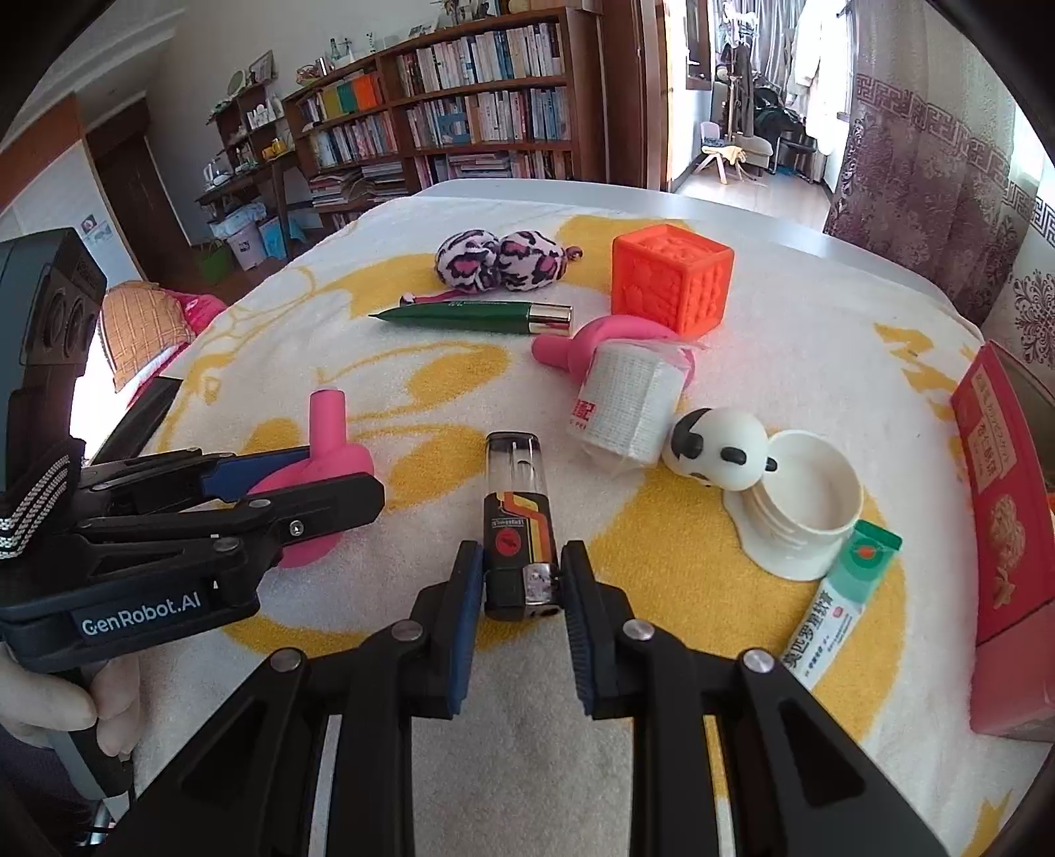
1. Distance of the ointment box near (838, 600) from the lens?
10.8 cm or so.
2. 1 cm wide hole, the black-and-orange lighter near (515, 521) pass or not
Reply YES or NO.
NO.
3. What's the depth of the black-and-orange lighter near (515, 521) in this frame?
12.9 cm from the camera.
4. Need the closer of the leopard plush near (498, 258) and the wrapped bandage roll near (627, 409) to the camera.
The wrapped bandage roll is closer.
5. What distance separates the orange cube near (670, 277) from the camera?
18.4 cm or so.
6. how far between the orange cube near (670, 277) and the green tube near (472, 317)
Straight line: 11.4 cm.
